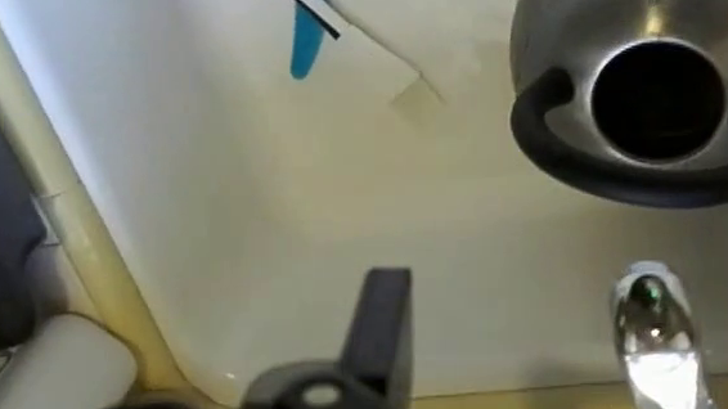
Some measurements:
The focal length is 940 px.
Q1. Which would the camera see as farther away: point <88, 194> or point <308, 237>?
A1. point <308, 237>

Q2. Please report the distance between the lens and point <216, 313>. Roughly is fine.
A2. about 67 cm

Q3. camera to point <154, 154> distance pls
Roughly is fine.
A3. about 65 cm

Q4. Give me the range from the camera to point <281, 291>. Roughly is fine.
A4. about 71 cm

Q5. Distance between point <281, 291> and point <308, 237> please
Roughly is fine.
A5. about 6 cm

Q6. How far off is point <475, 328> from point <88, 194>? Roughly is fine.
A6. about 26 cm

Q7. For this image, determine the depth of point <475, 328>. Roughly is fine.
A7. about 63 cm

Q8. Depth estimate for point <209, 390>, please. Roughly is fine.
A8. about 67 cm

